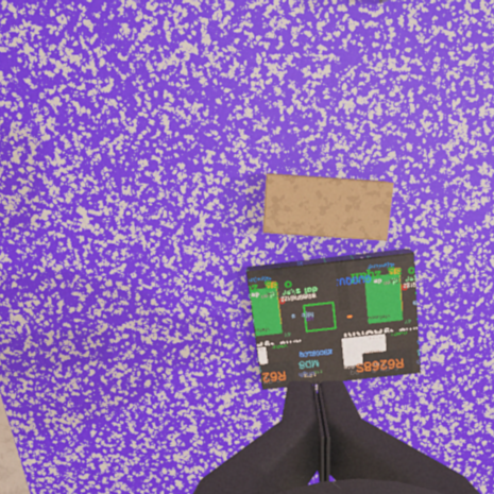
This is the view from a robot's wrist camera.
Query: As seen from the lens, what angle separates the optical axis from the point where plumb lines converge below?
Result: 12°
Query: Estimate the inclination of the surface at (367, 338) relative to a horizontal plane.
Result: 0°
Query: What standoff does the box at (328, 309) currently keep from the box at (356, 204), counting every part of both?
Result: 0.9 cm
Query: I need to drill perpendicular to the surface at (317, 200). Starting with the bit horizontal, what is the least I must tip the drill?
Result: 90°
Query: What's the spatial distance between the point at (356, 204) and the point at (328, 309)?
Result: 5.7 cm
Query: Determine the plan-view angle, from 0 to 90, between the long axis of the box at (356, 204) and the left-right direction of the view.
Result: 3°
